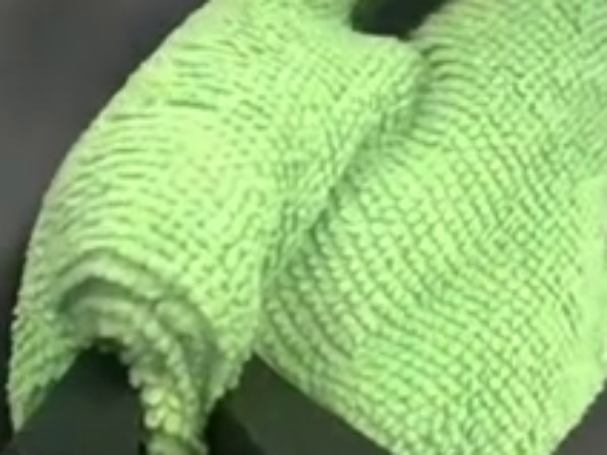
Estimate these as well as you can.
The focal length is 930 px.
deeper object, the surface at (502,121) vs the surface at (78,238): surface at (502,121)
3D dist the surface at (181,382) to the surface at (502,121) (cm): 6
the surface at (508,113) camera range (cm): 12
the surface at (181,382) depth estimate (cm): 9
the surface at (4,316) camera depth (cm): 10
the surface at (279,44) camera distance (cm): 12
